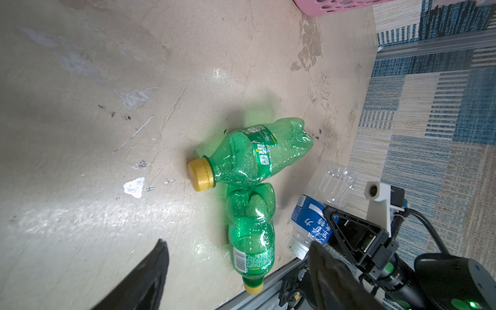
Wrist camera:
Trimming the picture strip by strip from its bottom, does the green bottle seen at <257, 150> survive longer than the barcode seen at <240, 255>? yes
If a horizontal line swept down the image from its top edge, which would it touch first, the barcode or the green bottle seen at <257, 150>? the green bottle
